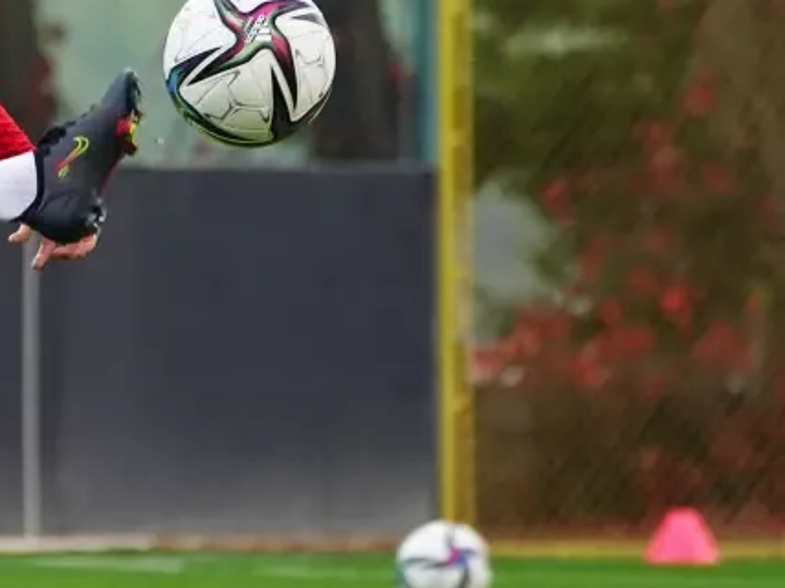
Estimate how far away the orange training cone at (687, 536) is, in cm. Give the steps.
Opposite edges: (643, 555), (721, 555)
Actual size: about 33.1 cm
Size in pixels = 721 - 643 = 78 px
Focal length: about 7270 px
Depth = focal length * actual size / size in pixels = 7270 * 33.1 / 78 = 3085.1 cm
